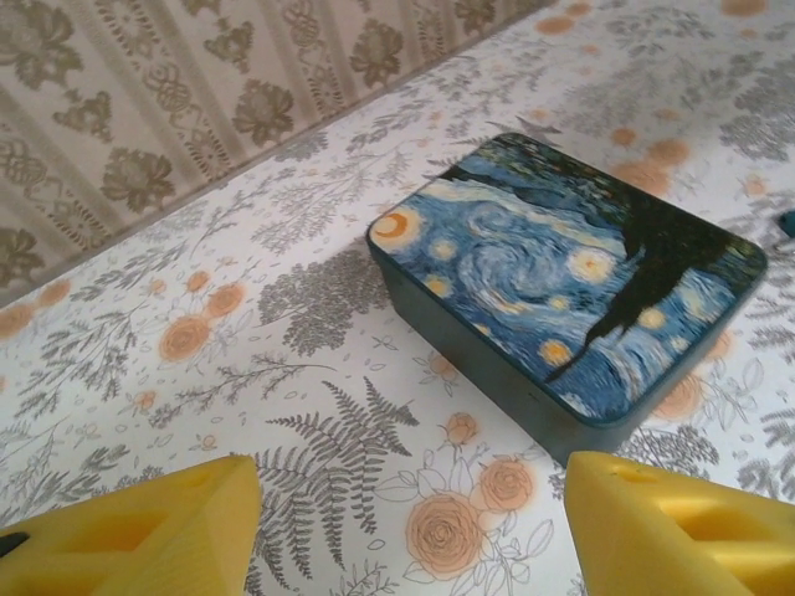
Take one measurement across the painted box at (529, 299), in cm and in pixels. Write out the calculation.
Physical size: about 14.2 cm
Edges: (462, 372), (632, 188)
Size in the image = sqrt((632 - 462)^2 + (372 - 188)^2) = 251 px
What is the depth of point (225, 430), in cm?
31.6
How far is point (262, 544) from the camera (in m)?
0.268
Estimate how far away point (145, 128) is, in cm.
44.9
